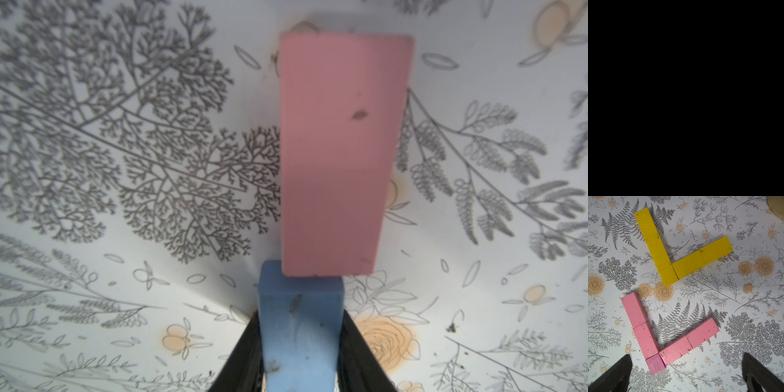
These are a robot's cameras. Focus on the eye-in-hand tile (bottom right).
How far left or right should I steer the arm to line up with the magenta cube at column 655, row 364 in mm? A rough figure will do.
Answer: left: 60 millimetres
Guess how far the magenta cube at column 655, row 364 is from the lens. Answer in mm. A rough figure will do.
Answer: 216 millimetres
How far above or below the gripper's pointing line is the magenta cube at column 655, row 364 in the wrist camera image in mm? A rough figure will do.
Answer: down: 118 millimetres
